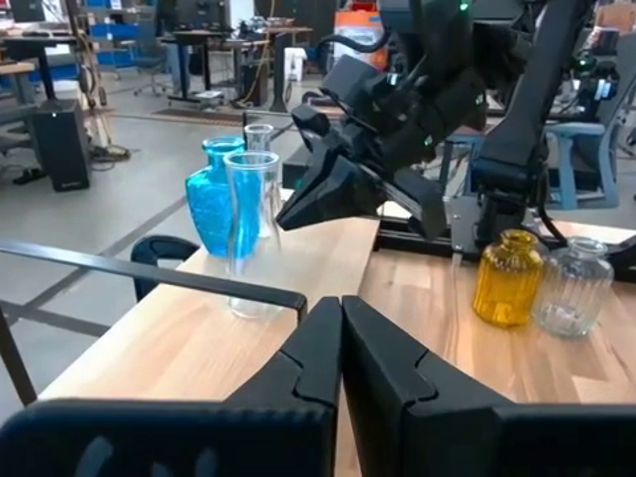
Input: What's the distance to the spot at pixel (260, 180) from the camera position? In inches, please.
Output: Its depth is about 18.8 inches.
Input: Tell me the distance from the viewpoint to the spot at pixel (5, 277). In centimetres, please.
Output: About 206.0 centimetres.
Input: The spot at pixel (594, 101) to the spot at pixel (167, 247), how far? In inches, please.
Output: I'd say 61.3 inches.
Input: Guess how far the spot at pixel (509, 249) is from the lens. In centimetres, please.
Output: It's about 45.1 centimetres away.
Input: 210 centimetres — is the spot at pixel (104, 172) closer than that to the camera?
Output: no
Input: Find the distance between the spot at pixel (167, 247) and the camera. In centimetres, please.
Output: Maybe 53.7 centimetres.
